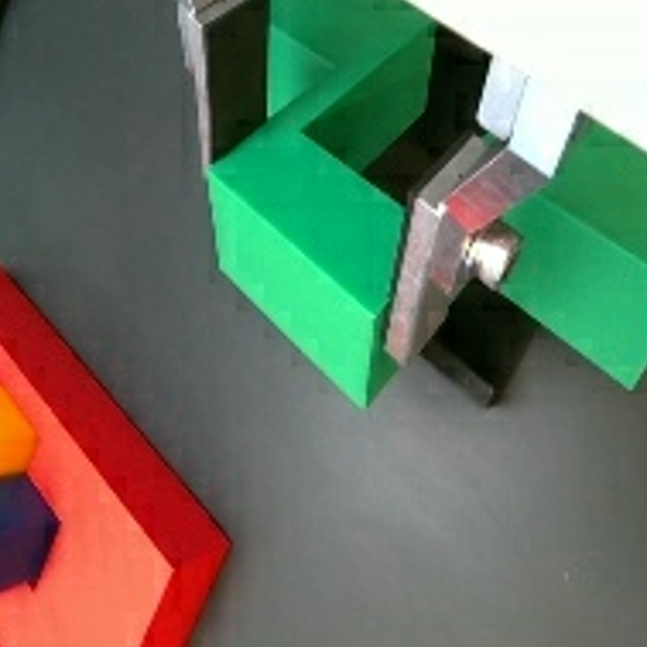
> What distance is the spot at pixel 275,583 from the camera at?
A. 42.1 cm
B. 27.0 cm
B.
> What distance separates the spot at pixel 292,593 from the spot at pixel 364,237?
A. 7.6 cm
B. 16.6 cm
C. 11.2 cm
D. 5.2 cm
B.
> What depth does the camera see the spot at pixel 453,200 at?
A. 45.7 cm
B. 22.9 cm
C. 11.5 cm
C.
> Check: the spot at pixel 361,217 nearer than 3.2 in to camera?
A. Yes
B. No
B.
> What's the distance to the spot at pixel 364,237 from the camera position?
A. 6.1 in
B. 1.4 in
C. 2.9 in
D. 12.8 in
A.
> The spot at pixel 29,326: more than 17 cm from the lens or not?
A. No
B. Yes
B.
